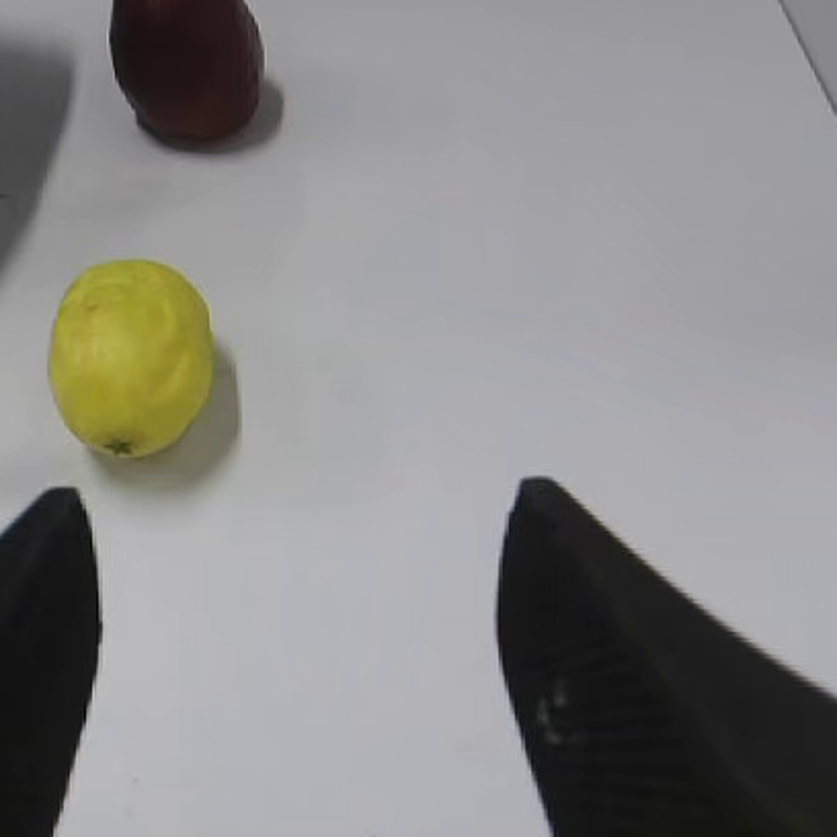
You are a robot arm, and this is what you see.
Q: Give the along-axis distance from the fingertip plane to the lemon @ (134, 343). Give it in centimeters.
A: 20.5
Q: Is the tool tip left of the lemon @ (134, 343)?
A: No.
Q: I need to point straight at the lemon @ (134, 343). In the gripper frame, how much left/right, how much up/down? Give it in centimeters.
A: left 5.2; down 5.9
